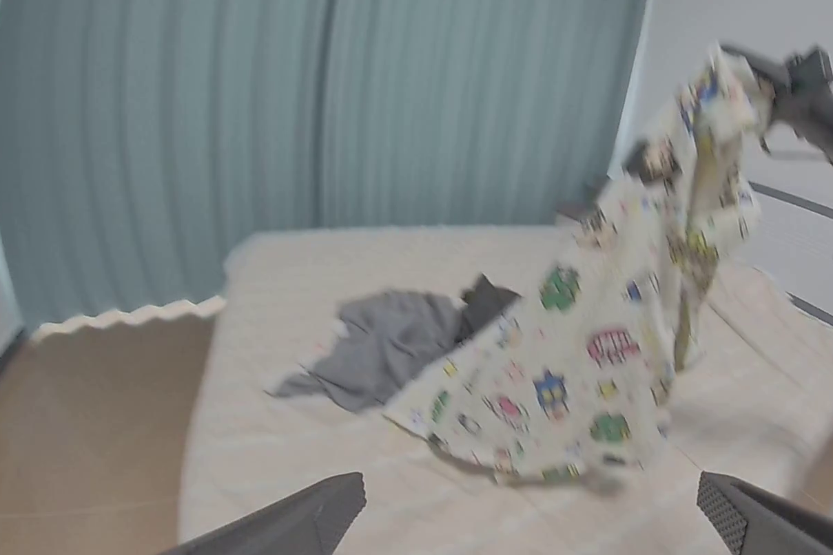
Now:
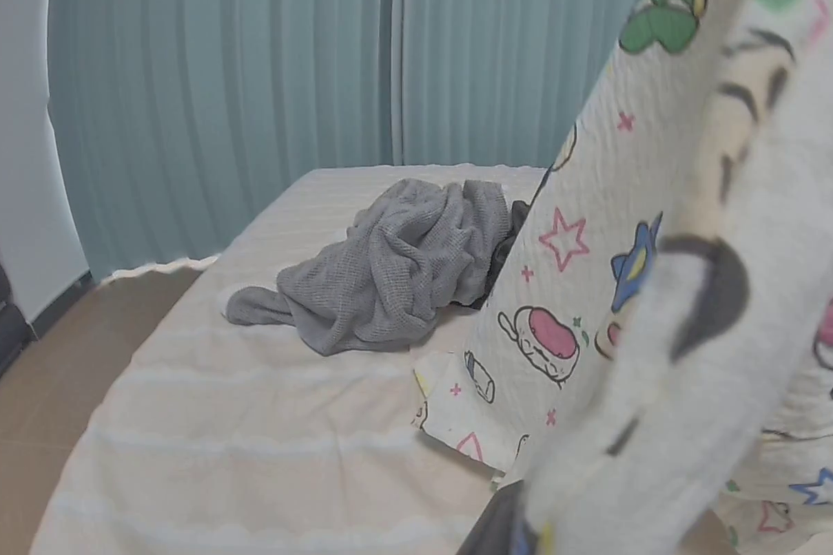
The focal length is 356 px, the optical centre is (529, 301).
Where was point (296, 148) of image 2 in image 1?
[231, 207]
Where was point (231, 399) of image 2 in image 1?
[310, 448]
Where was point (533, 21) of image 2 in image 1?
[447, 92]
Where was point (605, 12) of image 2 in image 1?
[509, 84]
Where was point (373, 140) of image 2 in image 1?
[304, 201]
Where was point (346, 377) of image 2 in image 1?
[376, 424]
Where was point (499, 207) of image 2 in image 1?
[451, 312]
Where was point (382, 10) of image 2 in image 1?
[314, 80]
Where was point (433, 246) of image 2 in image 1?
[417, 342]
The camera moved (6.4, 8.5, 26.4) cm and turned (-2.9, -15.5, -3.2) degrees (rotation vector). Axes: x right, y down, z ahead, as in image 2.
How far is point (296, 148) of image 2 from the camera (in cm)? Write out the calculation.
In image 1: (231, 207)
Lens distortion: too large to triangulate
Depth ~ 120.2 cm
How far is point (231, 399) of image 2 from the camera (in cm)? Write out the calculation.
In image 1: (310, 448)
Lens distortion: too large to triangulate
Depth ~ 24.0 cm
